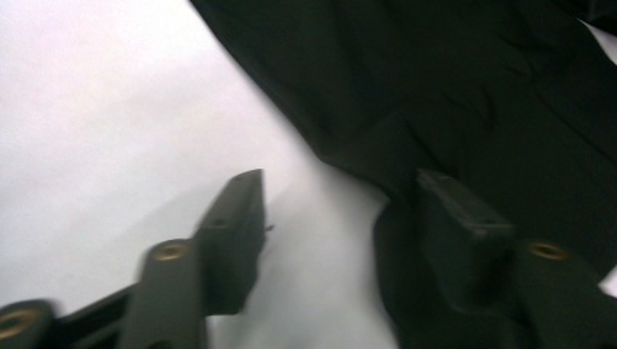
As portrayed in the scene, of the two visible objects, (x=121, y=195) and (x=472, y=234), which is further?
(x=121, y=195)

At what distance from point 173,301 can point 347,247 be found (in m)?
0.065

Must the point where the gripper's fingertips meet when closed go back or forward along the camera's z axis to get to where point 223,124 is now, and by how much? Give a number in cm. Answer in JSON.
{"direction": "forward", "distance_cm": 2.2}

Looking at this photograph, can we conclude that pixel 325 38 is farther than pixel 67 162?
Yes

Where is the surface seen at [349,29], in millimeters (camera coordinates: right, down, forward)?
(22, -77, 167)

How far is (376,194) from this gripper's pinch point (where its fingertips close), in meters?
0.017

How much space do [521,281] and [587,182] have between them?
0.450 ft

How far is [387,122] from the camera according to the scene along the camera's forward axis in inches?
5.69

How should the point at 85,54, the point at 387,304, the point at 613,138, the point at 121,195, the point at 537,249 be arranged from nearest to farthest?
1. the point at 537,249
2. the point at 387,304
3. the point at 121,195
4. the point at 85,54
5. the point at 613,138

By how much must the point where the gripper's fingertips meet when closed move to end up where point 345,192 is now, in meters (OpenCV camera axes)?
(0.004, -0.001, 0.002)

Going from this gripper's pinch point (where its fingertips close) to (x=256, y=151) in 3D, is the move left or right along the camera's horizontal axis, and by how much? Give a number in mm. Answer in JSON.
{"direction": "left", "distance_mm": 30}

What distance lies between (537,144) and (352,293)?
131mm

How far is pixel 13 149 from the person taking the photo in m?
0.118

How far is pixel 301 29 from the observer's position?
6.32 inches

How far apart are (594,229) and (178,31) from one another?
0.212m

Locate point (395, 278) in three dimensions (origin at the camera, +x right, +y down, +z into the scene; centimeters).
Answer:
(2.7, 3.3, 9.9)

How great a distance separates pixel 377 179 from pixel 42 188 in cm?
12.2

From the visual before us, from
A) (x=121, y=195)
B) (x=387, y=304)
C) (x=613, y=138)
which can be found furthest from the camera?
(x=613, y=138)

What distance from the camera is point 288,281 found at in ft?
0.372

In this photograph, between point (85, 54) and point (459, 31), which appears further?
point (459, 31)

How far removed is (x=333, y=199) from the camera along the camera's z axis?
11.2 cm

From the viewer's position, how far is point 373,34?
0.170 meters

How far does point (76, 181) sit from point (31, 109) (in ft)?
0.127

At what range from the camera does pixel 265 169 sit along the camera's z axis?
0.374ft

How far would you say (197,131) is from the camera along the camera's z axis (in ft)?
0.434

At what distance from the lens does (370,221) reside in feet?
0.359

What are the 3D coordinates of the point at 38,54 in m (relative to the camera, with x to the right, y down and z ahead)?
(-0.117, -0.052, 0.136)
